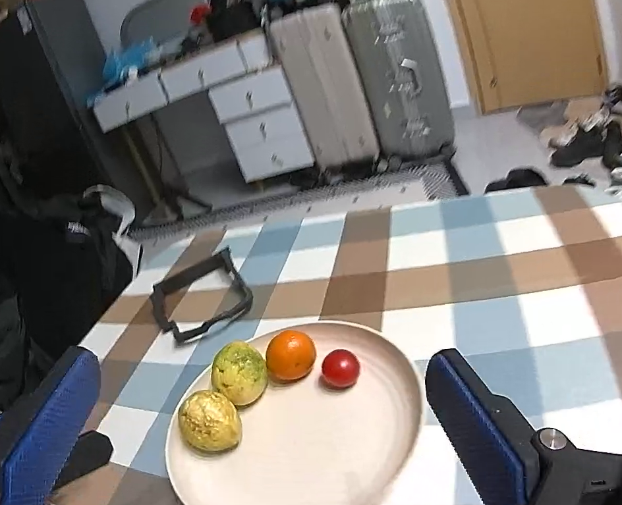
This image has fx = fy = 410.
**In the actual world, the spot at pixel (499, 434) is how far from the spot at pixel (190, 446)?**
They're about 27.6cm apart.

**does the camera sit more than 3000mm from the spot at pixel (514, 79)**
No

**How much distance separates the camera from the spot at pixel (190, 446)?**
It's about 28.6cm away.

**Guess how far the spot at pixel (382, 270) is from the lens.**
It's 43.5cm away.

